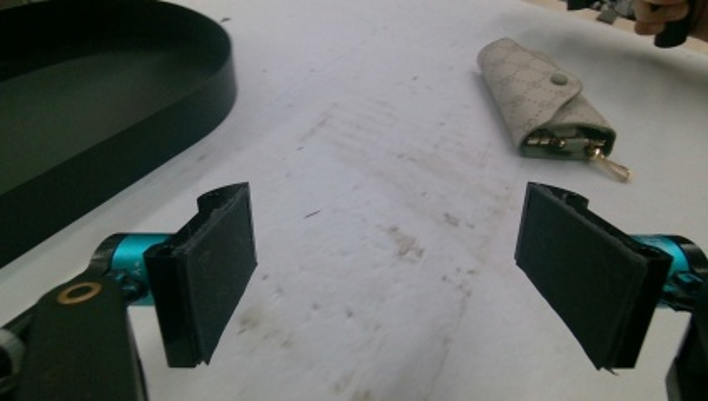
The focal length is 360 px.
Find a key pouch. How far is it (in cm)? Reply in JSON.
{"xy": [558, 129], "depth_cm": 21.9}
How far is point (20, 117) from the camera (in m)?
0.205
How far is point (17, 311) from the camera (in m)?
0.136
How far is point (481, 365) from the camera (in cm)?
13.9
